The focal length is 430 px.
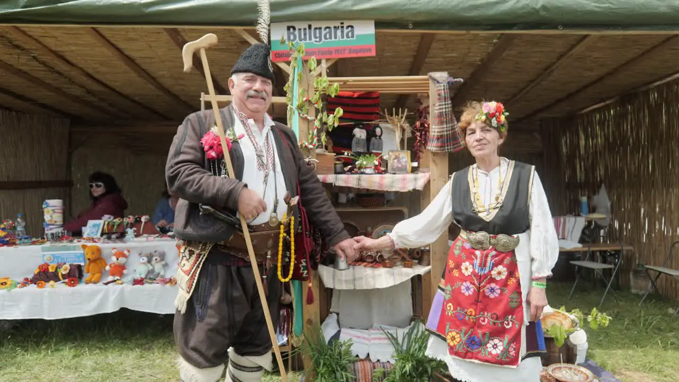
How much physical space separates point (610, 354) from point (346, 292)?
2.33 metres

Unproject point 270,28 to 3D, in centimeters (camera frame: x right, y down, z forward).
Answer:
(-52, -123, 322)

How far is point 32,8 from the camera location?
303cm

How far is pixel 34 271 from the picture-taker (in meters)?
3.98

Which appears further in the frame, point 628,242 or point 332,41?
point 628,242

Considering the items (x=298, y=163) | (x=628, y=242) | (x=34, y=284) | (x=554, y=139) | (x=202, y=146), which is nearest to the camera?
(x=202, y=146)

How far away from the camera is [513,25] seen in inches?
125

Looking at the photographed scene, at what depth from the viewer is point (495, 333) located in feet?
7.34

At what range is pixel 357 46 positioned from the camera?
3.19 meters

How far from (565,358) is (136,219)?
4.24m

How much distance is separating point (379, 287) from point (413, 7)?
2.04 metres

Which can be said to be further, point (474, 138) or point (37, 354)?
point (37, 354)

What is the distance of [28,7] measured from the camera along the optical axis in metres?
3.04

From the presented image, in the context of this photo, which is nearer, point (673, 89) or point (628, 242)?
point (673, 89)

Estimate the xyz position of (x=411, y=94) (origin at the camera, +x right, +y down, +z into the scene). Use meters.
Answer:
(1.00, -1.33, 5.88)

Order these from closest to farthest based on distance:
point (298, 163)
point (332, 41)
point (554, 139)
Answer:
point (298, 163) → point (332, 41) → point (554, 139)

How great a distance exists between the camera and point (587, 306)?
16.4 ft

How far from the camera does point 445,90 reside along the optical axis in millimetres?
2855

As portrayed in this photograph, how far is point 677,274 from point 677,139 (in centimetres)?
168

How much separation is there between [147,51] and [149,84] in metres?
1.30

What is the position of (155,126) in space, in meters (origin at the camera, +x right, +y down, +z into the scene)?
(-3.27, -1.15, 7.57)

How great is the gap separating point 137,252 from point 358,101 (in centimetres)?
254

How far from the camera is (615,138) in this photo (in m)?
6.29
